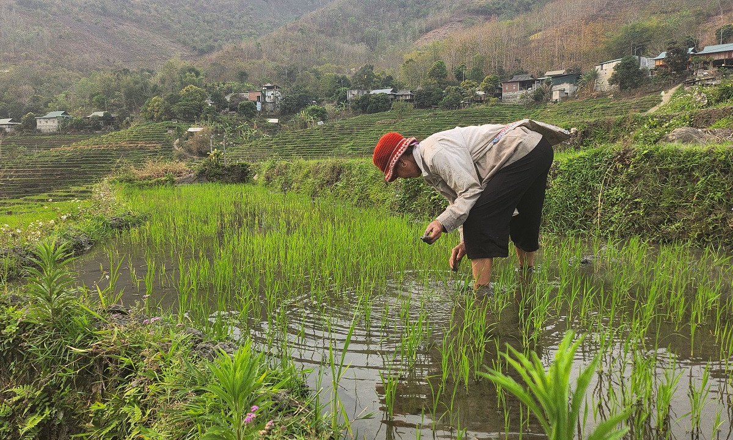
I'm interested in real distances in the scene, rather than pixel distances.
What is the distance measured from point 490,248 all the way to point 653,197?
3.01m

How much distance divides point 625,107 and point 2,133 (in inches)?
2238

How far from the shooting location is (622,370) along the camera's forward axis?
161cm

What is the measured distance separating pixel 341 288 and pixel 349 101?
172 ft

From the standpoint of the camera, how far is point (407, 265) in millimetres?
3500

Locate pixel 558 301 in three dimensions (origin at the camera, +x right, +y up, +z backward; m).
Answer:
(1.11, -0.47, -2.53)

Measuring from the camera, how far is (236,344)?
1850mm

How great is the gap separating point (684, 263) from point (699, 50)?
153 feet

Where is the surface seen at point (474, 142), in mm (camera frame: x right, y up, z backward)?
(588, 423, -2383)

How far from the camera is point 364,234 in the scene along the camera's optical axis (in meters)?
4.30

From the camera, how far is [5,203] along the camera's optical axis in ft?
41.4

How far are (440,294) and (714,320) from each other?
139 centimetres

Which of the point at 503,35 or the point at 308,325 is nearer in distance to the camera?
the point at 308,325

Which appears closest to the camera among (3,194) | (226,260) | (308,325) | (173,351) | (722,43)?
(173,351)

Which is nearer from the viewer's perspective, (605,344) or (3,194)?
(605,344)

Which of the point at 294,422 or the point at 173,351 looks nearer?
the point at 294,422

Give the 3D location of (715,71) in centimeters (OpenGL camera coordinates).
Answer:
(2140, 910, -2680)

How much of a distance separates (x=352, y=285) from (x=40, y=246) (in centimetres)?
179

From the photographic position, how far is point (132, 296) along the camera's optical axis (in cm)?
283

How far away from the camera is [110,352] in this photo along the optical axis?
1586 mm

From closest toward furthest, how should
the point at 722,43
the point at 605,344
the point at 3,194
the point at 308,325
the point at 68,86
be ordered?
the point at 605,344, the point at 308,325, the point at 3,194, the point at 722,43, the point at 68,86

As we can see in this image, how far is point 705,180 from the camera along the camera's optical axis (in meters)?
4.00

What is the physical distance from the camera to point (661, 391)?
1.42 metres
